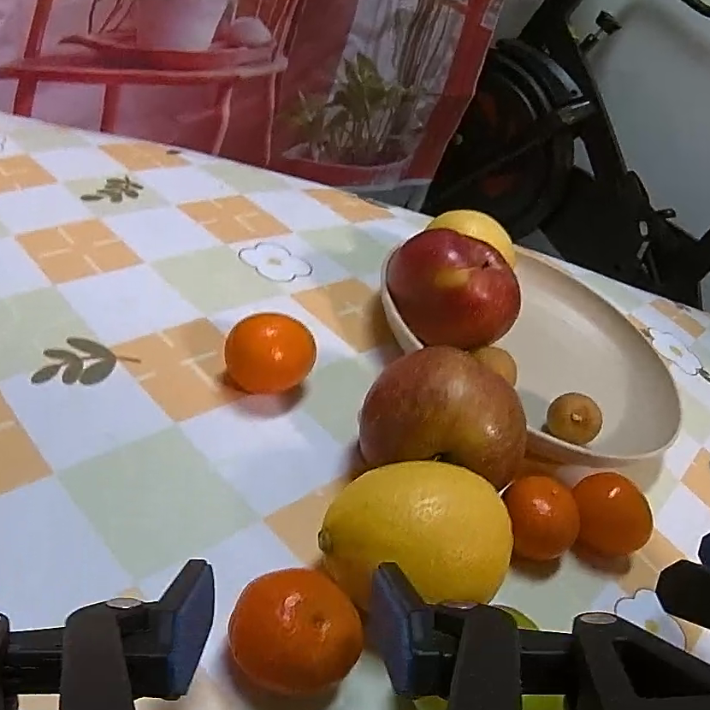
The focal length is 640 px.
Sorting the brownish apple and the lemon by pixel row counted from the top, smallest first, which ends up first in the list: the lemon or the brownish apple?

the brownish apple

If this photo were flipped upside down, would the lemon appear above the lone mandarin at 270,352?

yes

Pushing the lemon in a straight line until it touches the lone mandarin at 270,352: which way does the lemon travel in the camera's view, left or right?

left

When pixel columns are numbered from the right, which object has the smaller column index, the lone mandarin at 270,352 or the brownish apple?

the brownish apple

